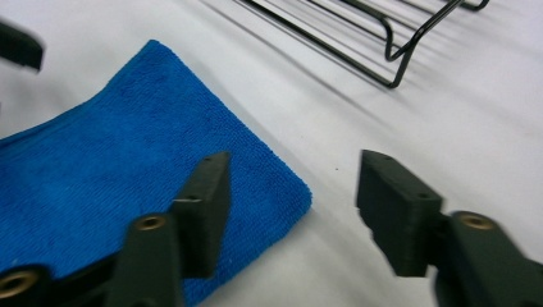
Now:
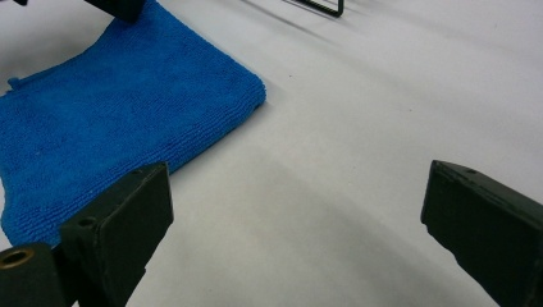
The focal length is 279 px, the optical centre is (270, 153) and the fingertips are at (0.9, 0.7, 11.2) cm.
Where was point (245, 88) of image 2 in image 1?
[288, 198]
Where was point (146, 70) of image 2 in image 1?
[158, 146]
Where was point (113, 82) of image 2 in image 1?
[116, 158]
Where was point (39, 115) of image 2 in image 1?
[20, 201]
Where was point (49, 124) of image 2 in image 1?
[32, 217]
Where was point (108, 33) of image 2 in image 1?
[111, 88]
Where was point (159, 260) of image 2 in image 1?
out of view
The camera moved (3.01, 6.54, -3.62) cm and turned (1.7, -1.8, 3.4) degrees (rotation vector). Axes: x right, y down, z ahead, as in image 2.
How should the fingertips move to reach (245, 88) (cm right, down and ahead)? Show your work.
In image 1: (288, 198)
Lens distortion: small
With the camera's turn undone = (288, 198) rotated by (-1.7, 1.8, -3.4) degrees = (300, 205)
Shift in y = 205 - 88 = 117 px
Pixels from centre = 205 - 153 = 52 px
Depth = (focal length · move down - pixels from centre · move ahead) / shift = (279 · 6.54 - 52 · (-3.62)) / 117 = (1824.66 - (-188.24)) / 117 = 2012.9 / 117 = 17.2 cm
Right of the camera = (x - centre x) · depth / focal length = (245 - 270) · 17.2 / 279 = -1.5 cm
Down from the camera = (y - centre y) · depth / focal length = (88 - 153) · 17.2 / 279 = -4.0 cm
Offset = (right, down, depth) - fingertips = (-1.5, -4.0, 17.2) - (0.9, 0.7, 11.2) = (-2.4, -4.7, 6.0) cm
Between the fingers? no
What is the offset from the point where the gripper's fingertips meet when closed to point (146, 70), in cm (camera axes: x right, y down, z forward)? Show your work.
In image 1: (158, 146)
Lens distortion: small
With the camera's turn undone = (158, 146) rotated by (-1.7, 1.8, -3.4) degrees = (168, 161)
Shift in y = 161 - 70 = 91 px
Pixels from centre = 161 - 153 = 8 px
Depth = (focal length · move down - pixels from centre · move ahead) / shift = (279 · 6.54 - 8 · (-3.62)) / 91 = (1824.66 - (-28.96)) / 91 = 1853.62 / 91 = 20.4 cm
Right of the camera = (x - centre x) · depth / focal length = (146 - 270) · 20.4 / 279 = -9.1 cm
Down from the camera = (y - centre y) · depth / focal length = (70 - 153) · 20.4 / 279 = -6.1 cm
Offset = (right, down, depth) - fingertips = (-9.1, -6.1, 20.4) - (0.9, 0.7, 11.2) = (-10.0, -6.8, 9.2) cm
Between the fingers? no
